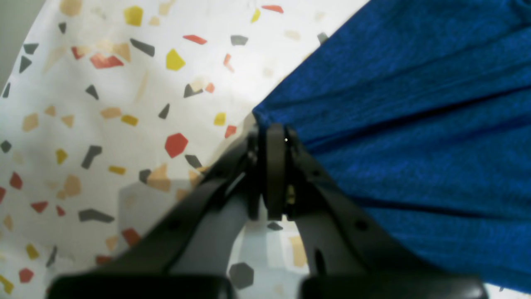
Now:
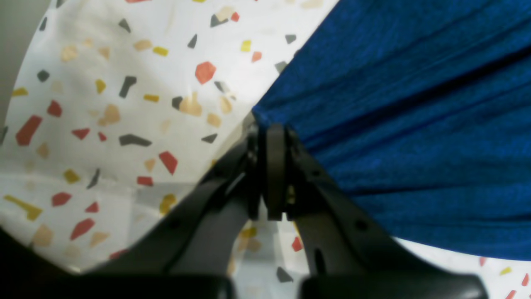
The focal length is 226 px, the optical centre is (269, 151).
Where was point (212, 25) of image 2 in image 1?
[183, 95]
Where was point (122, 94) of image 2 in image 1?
[84, 165]
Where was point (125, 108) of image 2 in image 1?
[87, 179]
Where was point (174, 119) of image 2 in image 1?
[138, 194]
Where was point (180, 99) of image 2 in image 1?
[146, 172]
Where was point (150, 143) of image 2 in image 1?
[113, 219]
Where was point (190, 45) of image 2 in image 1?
[159, 115]
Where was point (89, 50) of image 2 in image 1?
[51, 118]
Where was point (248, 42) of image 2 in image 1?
[220, 115]
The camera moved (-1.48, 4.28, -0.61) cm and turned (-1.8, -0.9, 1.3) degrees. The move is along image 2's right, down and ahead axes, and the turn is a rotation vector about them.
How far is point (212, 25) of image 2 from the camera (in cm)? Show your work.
Same point in image 1: (183, 95)
Lens distortion: small
Without the rotation = (183, 95) rotated by (1.8, 0.9, -1.3) degrees = (185, 90)
Shift in y = 90 - 25 = 65 px
Pixels from centre = 90 - 151 = -61 px
Depth = (focal length * move down - pixels from centre * move ahead) / shift = (226 * 4.28 - (-61) * (-0.61)) / 65 = (967.28 - 37.21) / 65 = 930.07 / 65 = 14.3 cm
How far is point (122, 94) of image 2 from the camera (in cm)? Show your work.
Same point in image 1: (84, 165)
Lens distortion: small
Without the rotation = (84, 165) rotated by (1.8, 0.9, -1.3) degrees = (90, 162)
Shift in y = 162 - 94 = 68 px
Pixels from centre = 162 - 151 = 11 px
Depth = (focal length * move down - pixels from centre * move ahead) / shift = (226 * 4.28 - 11 * (-0.61)) / 68 = (967.28 - (-6.71)) / 68 = 973.99 / 68 = 14.3 cm
